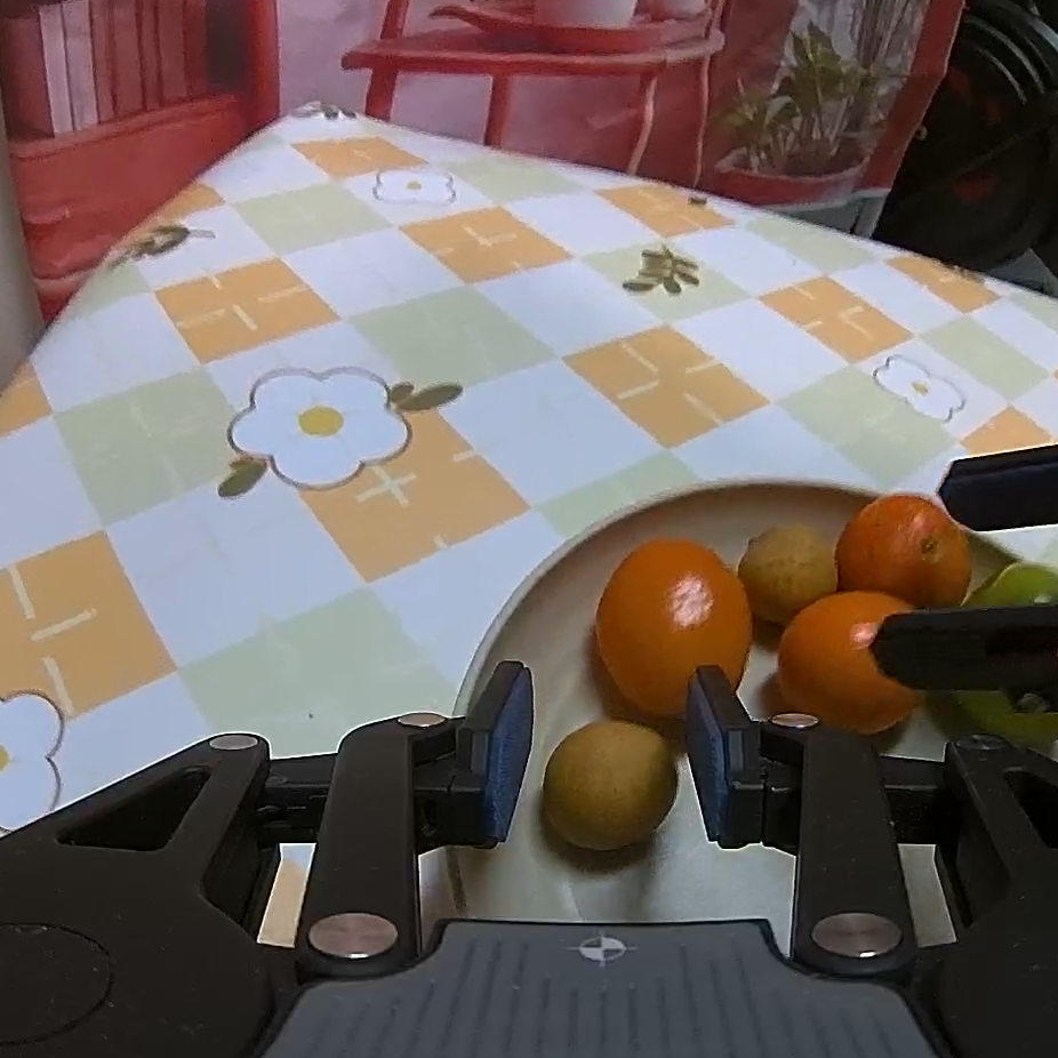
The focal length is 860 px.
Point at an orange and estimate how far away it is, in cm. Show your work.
Pixel: (668, 609)
Edges: (602, 662), (742, 586)
Span in pixels = √((742 - 602)² + (662 - 586)²) = 159 px
Real span ≈ 3.7 cm
Distance = focal length × real span / span in pixels = 860 × 3.7 / 159 = 20.0 cm
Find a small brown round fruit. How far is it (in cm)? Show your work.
Pixel: (611, 779)
Edges: (544, 778), (674, 793)
Span in pixels = √((674 - 544)² + (793 - 778)²) = 131 px
Real span ≈ 2.7 cm
Distance = focal length × real span / span in pixels = 860 × 2.7 / 131 = 17.7 cm
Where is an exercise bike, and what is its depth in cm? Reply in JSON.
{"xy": [993, 182], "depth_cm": 125.1}
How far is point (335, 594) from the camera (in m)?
0.213
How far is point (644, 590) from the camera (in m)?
0.191
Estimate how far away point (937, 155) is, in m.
1.298
